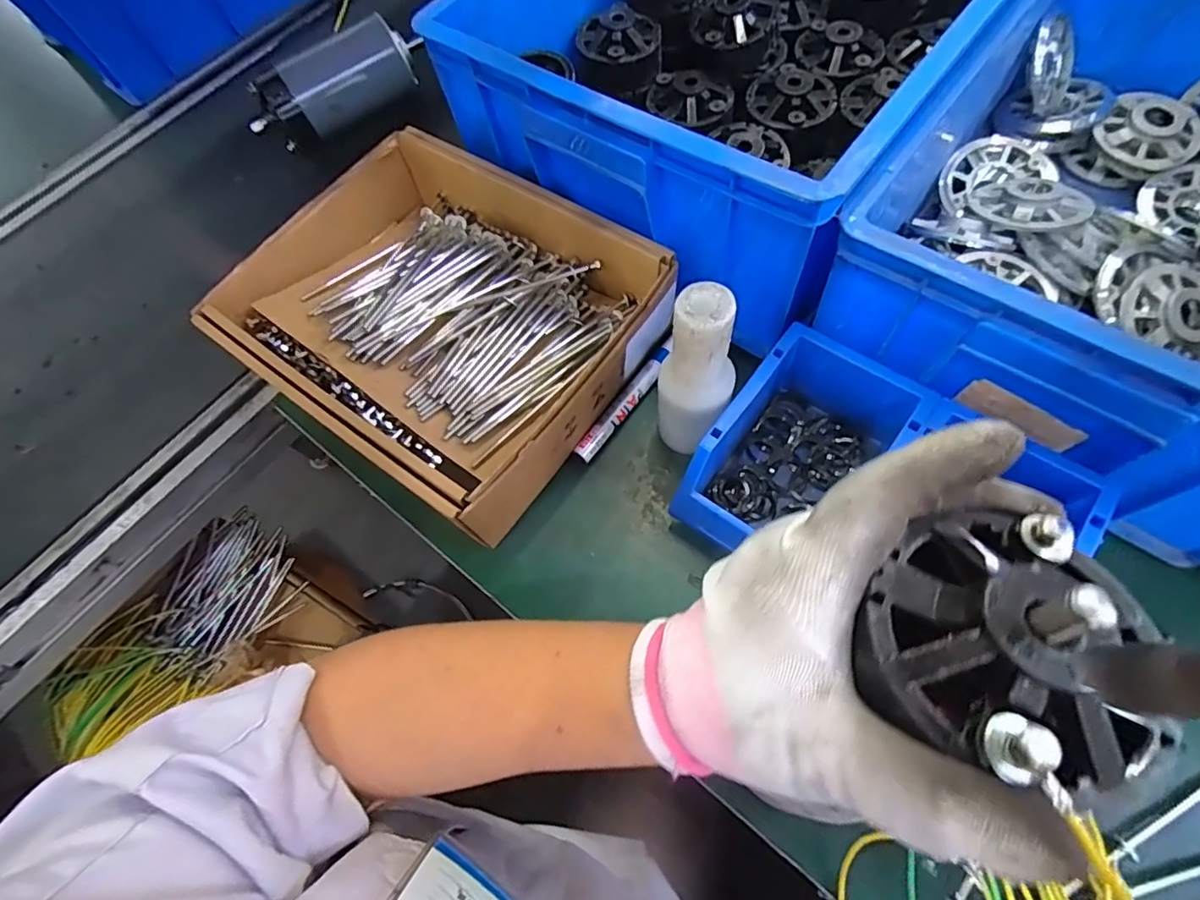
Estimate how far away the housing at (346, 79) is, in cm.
64.1
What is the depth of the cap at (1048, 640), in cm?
14.7
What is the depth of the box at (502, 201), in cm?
44.3
